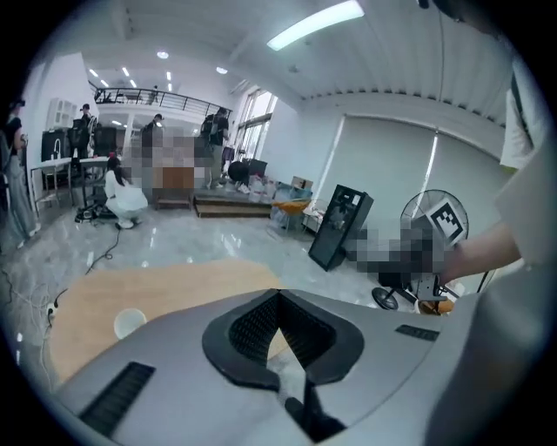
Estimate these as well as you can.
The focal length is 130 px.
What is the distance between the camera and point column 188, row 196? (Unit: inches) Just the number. 85
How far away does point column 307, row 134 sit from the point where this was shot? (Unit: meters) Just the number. 2.75
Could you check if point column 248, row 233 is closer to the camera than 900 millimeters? Nope.
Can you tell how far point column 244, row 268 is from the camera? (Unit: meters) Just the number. 0.67
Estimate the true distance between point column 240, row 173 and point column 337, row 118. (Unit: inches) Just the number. 100
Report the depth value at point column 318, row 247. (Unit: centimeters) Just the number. 177
